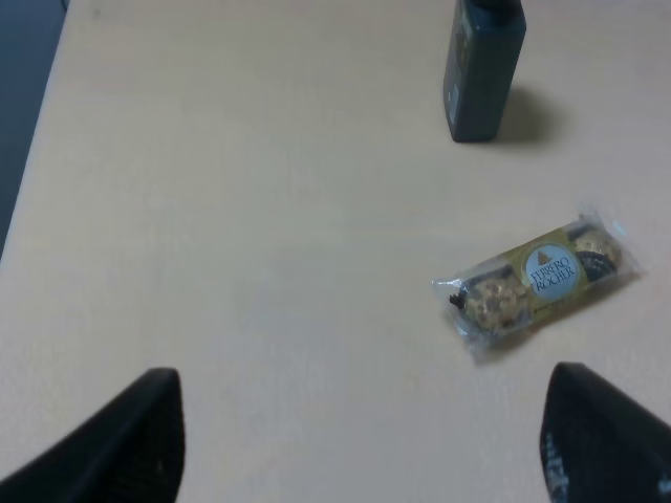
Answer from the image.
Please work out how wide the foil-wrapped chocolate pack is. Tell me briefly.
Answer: Just about 4.6 cm.
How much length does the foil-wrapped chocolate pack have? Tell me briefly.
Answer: around 11.6 cm
